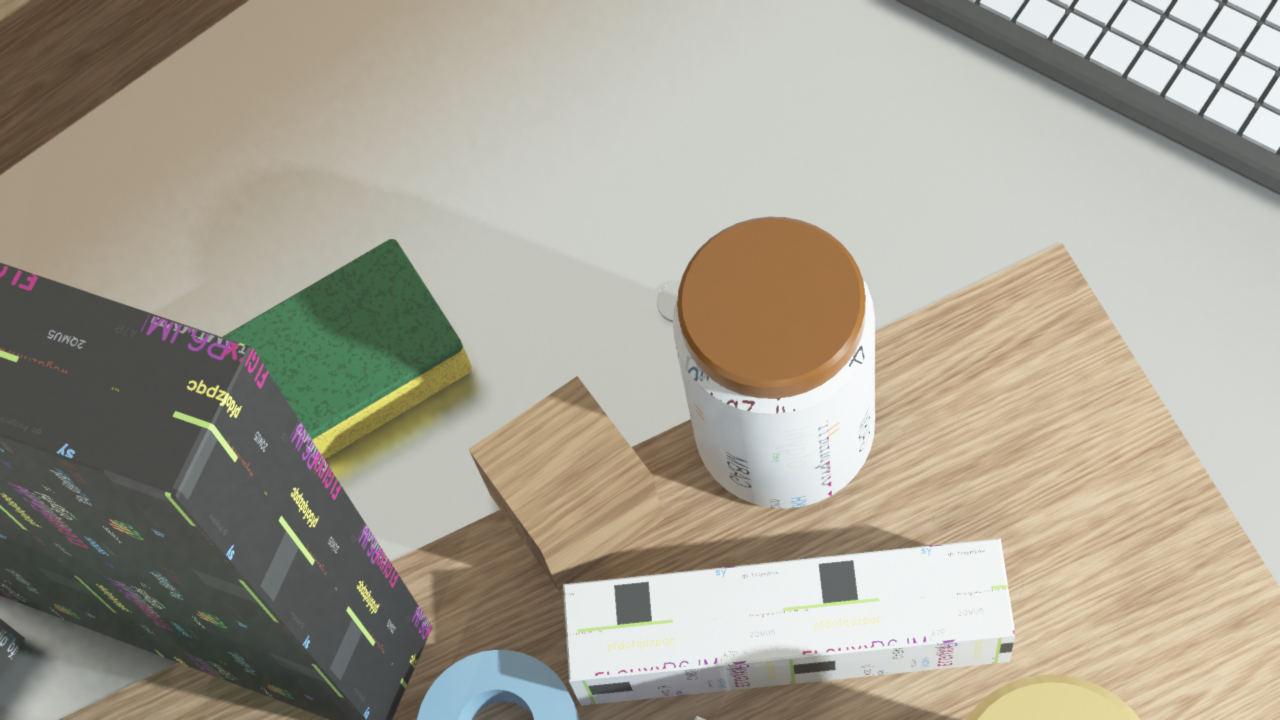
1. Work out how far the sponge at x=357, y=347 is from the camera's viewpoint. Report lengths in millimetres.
Roughly 951 mm.
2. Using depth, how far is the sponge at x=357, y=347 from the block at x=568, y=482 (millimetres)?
Roughly 125 mm.
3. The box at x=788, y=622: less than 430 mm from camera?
Nope.
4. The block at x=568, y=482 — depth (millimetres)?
Roughly 889 mm.
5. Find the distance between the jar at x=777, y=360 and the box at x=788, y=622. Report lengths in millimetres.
Roughly 118 mm.
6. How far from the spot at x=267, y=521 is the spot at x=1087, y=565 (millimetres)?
Roughly 365 mm.
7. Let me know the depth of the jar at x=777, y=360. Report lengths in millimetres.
Roughly 816 mm.
